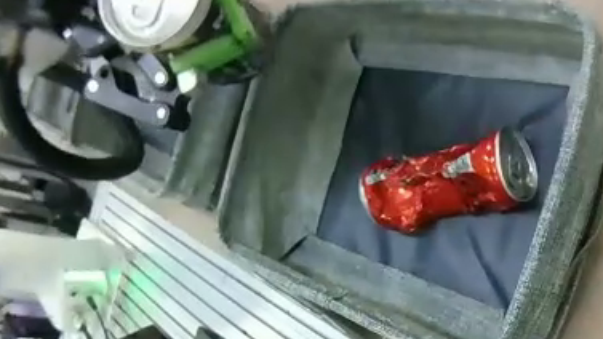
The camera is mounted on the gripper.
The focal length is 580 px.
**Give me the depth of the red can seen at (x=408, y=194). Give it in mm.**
approximately 416 millimeters

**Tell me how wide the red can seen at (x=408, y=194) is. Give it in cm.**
approximately 4.7 centimeters

